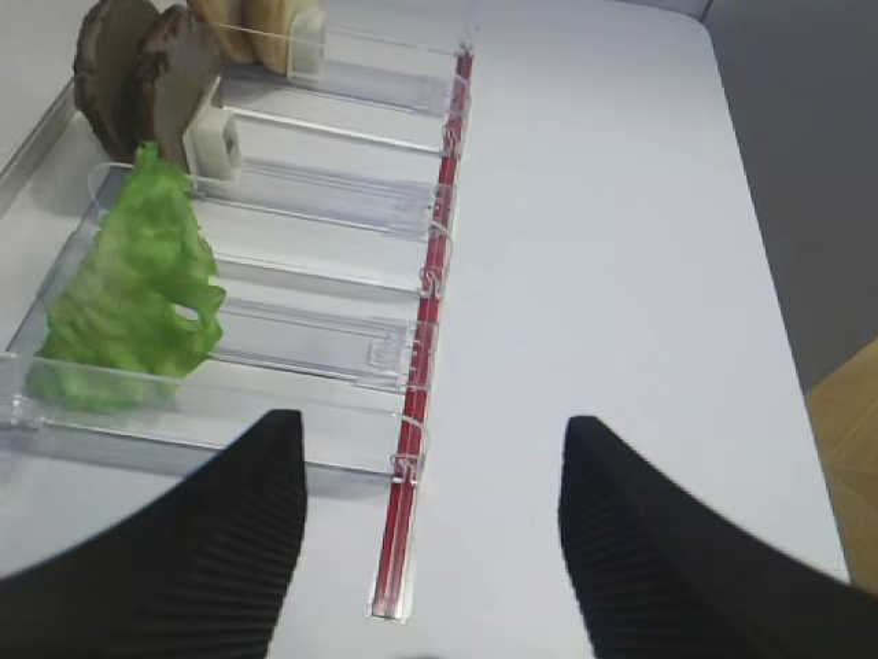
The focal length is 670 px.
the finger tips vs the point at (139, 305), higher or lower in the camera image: Lower.
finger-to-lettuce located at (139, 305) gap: 0.197 m.
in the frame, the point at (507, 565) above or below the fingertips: Below.
